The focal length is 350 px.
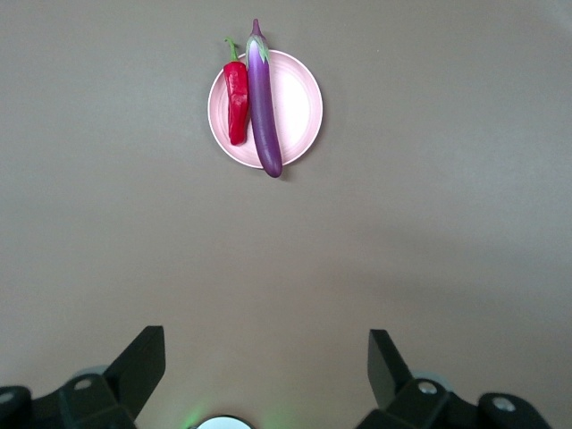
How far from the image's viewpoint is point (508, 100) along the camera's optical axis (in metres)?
0.59

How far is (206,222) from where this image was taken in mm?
647

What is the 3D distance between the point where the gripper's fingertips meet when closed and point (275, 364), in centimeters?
55.8

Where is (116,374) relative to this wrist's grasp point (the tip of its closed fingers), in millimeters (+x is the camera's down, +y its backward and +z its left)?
(-10, 49, 47)

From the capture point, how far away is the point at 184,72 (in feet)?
2.02

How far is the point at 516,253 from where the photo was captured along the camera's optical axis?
625 mm

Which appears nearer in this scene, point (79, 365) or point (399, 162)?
point (399, 162)

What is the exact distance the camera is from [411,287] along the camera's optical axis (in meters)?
0.64

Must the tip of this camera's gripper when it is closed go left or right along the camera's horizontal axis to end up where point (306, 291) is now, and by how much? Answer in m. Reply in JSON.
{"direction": "right", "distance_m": 0.043}

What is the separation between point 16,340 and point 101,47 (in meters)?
0.60

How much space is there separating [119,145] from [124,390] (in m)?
0.61

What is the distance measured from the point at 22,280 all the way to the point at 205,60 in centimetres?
55.9

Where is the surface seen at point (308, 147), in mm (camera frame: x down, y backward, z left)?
(-126, -622, -36)

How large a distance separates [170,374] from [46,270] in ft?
1.04

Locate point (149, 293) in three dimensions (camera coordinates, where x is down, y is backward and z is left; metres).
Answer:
(0.147, -0.672, 0.271)

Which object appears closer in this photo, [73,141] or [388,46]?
[388,46]

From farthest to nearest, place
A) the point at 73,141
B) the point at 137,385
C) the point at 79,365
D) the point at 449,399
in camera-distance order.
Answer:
1. the point at 79,365
2. the point at 73,141
3. the point at 137,385
4. the point at 449,399

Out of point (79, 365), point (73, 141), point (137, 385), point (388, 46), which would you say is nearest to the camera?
point (137, 385)

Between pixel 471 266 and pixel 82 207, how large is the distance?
0.74 metres

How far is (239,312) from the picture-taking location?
0.67m

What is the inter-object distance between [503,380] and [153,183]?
76.0 cm

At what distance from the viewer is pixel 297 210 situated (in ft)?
2.09

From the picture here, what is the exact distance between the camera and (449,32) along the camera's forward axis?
58.2 cm

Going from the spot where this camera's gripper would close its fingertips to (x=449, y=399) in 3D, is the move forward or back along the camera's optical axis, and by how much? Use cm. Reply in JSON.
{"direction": "back", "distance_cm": 6.4}

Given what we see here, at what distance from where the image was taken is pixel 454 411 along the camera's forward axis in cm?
10.0

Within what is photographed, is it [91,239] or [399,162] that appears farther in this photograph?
[91,239]

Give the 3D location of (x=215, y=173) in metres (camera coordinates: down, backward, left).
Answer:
(-0.081, -0.635, 0.134)
